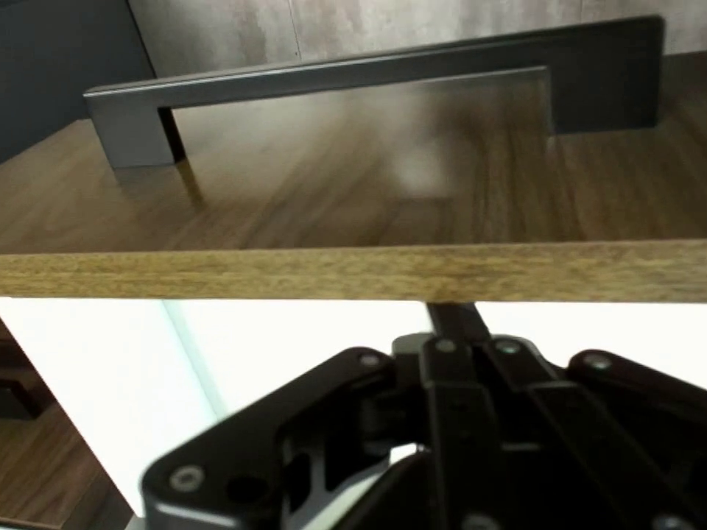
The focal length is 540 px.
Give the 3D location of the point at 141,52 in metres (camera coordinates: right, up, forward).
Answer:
(-0.386, 0.387, 0.981)

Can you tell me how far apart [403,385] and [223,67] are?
988 mm

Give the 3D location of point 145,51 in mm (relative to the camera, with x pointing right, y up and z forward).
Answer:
(-385, 395, 997)

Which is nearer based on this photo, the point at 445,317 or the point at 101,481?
the point at 445,317

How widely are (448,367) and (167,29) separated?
1032 millimetres

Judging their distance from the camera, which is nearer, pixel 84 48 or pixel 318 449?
pixel 318 449

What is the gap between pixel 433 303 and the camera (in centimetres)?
15.4

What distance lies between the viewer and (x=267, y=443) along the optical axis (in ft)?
0.304

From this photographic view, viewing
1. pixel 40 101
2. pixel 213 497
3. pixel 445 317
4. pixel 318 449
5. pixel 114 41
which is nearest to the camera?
pixel 213 497

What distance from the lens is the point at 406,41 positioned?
35.40 inches

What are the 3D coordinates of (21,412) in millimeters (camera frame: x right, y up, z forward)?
(-241, -107, 388)

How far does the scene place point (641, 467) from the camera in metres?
0.080

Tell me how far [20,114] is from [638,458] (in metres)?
0.846

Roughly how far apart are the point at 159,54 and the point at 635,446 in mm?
1091

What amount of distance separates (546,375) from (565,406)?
0.018 metres

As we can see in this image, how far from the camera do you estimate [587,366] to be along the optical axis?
12.0cm

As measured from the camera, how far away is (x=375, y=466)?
0.400 feet

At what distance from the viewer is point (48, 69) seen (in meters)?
0.778

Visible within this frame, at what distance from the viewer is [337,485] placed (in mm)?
114

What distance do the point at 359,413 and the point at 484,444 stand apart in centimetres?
3.5

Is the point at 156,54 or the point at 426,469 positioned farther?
the point at 156,54

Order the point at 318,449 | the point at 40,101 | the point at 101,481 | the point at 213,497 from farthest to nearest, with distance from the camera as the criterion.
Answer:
the point at 40,101 → the point at 101,481 → the point at 318,449 → the point at 213,497

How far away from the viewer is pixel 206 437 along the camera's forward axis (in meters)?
0.094
